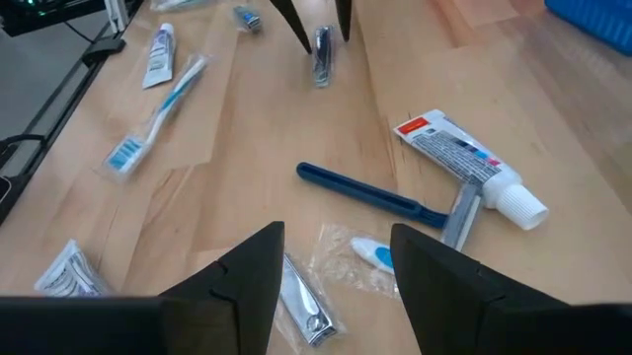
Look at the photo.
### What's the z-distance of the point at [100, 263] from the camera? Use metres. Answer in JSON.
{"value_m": 0.224}

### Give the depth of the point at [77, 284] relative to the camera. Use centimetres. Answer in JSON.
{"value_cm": 19.5}

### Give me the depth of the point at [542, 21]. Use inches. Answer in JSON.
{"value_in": 10.4}

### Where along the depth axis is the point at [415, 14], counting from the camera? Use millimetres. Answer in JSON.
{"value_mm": 314}

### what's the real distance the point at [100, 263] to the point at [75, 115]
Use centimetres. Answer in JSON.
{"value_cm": 22.0}

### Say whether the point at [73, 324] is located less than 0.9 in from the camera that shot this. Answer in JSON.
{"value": false}

